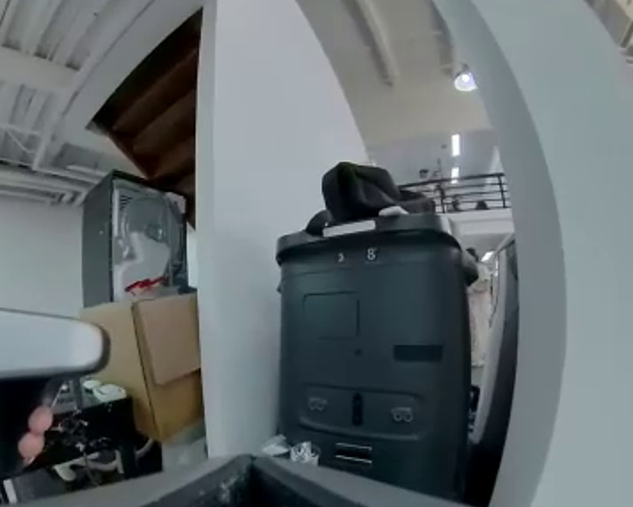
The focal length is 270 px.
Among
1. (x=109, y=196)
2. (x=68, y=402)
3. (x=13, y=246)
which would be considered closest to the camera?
(x=68, y=402)

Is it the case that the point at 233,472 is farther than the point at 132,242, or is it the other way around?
the point at 132,242

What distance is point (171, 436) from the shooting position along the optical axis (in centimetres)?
62.8

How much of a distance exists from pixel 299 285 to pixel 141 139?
81.02 inches

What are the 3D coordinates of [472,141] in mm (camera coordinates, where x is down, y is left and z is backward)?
(-2277, -3047, -5195)

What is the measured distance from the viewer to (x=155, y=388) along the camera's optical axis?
62.4cm

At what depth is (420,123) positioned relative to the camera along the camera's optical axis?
17.113 feet

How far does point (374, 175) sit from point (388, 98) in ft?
17.44

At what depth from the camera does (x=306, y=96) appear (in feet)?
5.84

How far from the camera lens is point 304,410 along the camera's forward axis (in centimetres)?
66.7

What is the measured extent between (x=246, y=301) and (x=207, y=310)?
0.15 metres

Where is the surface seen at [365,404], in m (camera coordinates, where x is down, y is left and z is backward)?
(0.370, -0.137, -0.609)

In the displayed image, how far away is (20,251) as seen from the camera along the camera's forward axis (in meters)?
1.74

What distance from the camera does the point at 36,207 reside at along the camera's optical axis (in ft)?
6.46

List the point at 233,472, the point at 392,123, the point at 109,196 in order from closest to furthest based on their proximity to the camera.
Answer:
the point at 233,472 < the point at 109,196 < the point at 392,123

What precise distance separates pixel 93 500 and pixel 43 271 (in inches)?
128.83

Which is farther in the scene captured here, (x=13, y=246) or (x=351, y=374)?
(x=13, y=246)

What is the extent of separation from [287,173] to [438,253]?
87.8cm

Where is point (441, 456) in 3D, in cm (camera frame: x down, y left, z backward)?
(47.3, -34.1, -53.3)

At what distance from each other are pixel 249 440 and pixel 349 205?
0.84 meters

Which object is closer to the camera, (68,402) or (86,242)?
(68,402)

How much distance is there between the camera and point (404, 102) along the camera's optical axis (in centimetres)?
516.3

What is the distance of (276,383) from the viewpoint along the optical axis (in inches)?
38.13
